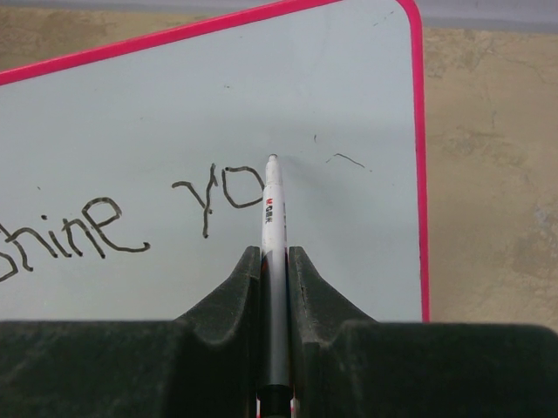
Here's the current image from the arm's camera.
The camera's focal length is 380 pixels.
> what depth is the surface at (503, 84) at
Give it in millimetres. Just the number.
450
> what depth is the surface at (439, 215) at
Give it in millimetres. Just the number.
397
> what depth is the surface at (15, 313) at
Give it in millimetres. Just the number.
239
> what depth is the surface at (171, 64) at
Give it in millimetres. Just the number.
183
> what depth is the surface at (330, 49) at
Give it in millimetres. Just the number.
187
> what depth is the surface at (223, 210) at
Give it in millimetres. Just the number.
221
